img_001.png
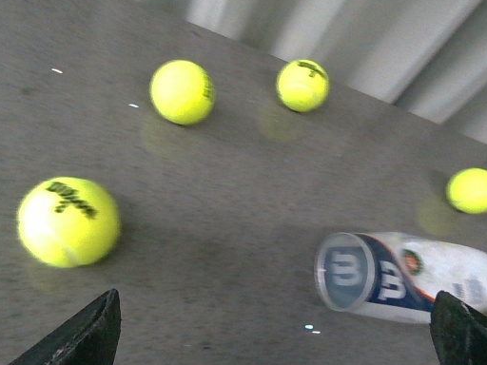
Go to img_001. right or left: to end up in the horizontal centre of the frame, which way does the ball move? right
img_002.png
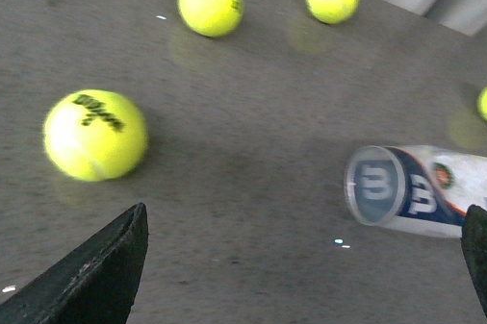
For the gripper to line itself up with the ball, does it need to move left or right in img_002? left
